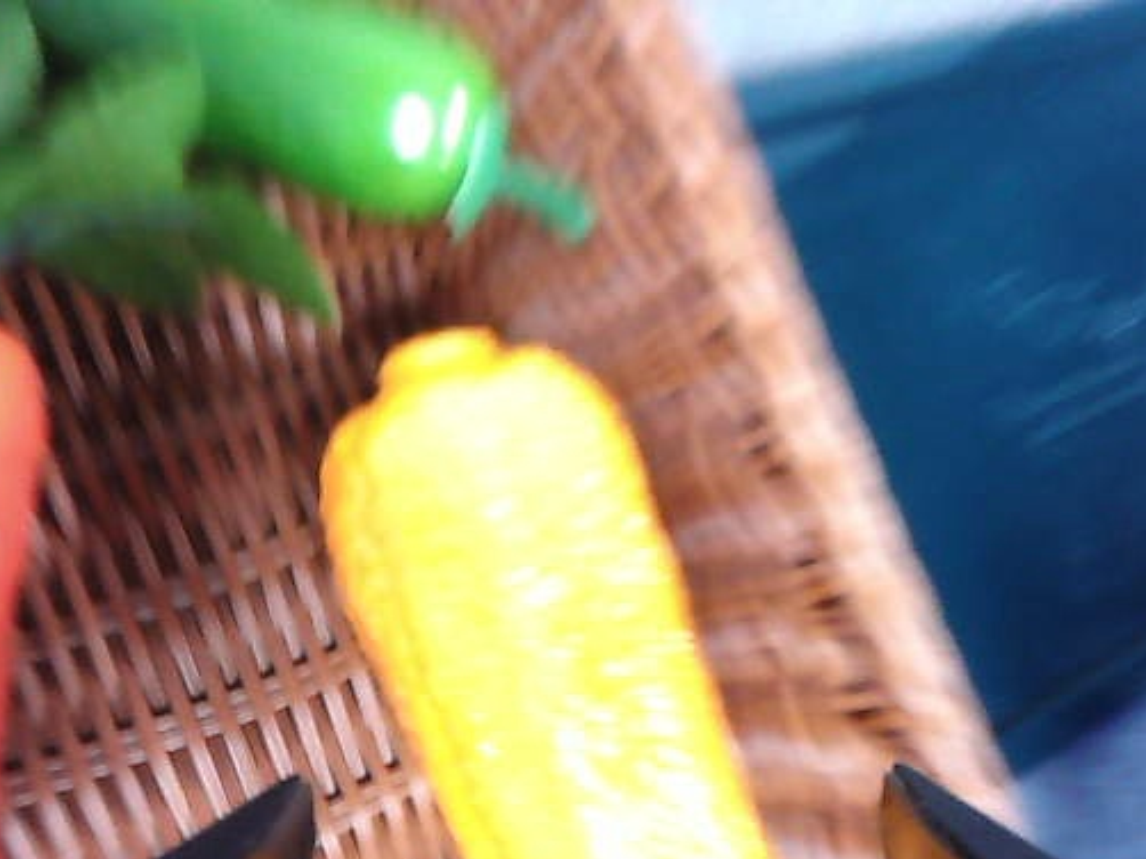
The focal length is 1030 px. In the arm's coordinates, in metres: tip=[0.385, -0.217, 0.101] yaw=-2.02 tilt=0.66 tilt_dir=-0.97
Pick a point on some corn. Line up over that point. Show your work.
Corn: pixel (560, 780)
Where the gripper would land: (551, 793)
Error right in the image ≈ 0.001 m
Error up in the image ≈ 0.002 m
Image right, in the arm's axes = (cos(yaw), sin(yaw)) = (cos(-2.02), sin(-2.02)) = (-0.434, -0.901)
Image up, in the arm's axes = (-sin(yaw), cos(yaw)) = (0.901, -0.434)
Move = error right * image right + error up * image up = 0.001 * (-0.434, -0.901) + 0.002 * (0.901, -0.434) = (0.001, -0.002) m
Goal = tip + move = (0.385, -0.217) + (0.001, -0.002) = (0.386, -0.219) m
Length of the move = sqrt(0.001^2 + (-0.002)^2) = 0.002 m
Lined up to begin with (within 0.02 m)? 0.002 < 0.02, so yes
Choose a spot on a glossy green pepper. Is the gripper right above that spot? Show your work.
Glossy green pepper: pixel (323, 92)
Where the gripper would land: (551, 793)
Error right in the image ≈ -0.035 m
Error up in the image ≈ 0.101 m
Image right, in the arm's axes = (cos(yaw), sin(yaw)) = (cos(-2.02), sin(-2.02)) = (-0.434, -0.901)
Image up, in the arm's axes = (-sin(yaw), cos(yaw)) = (0.901, -0.434)
Move = error right * image right + error up * image up = -0.035 * (-0.434, -0.901) + 0.101 * (0.901, -0.434) = (0.106, -0.012) m
Goal = tip + move = (0.385, -0.217) + (0.106, -0.012) = (0.491, -0.229) m
Length of the move = sqrt(0.106^2 + (-0.012)^2) = 0.107 m
Lined up (within 0.02 m)? 0.107 >= 0.02, so no
